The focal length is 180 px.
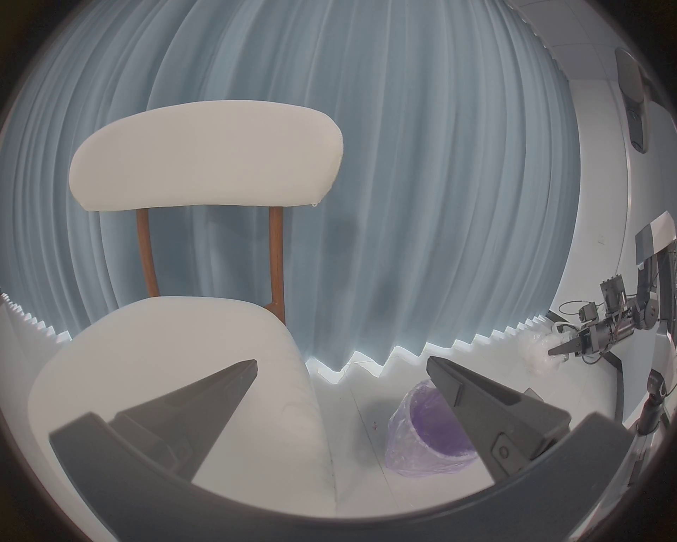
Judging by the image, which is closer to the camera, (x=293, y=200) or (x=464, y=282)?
(x=293, y=200)

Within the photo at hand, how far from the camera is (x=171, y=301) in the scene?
0.267 metres

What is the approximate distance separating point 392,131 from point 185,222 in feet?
2.149

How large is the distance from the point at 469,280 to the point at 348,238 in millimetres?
608

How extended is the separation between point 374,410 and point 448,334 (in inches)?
21.10

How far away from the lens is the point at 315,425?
13.8 cm

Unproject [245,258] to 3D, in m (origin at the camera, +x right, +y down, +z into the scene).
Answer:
(-0.260, -0.036, 0.477)

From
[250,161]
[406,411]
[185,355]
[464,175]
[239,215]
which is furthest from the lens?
[464,175]

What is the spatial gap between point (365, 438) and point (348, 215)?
2.187ft

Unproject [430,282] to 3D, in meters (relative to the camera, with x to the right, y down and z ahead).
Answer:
(0.371, 0.043, 0.691)

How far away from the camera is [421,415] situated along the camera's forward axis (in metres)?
0.419

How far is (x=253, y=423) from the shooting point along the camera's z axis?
125 millimetres

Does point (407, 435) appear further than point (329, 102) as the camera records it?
No

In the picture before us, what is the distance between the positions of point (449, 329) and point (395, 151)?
0.815m

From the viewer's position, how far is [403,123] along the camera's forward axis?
17.73 inches

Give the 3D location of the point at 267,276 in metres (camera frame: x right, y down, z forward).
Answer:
(-0.208, 0.014, 0.514)

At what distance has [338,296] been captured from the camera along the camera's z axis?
55.9cm

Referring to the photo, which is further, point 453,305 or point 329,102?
point 453,305

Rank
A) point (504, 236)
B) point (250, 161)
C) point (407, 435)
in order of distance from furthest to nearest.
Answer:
point (504, 236), point (407, 435), point (250, 161)

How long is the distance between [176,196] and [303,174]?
23.8cm

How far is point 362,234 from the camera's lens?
47.1 centimetres

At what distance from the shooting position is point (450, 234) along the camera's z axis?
0.612 meters

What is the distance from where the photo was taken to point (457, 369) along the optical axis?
68 millimetres
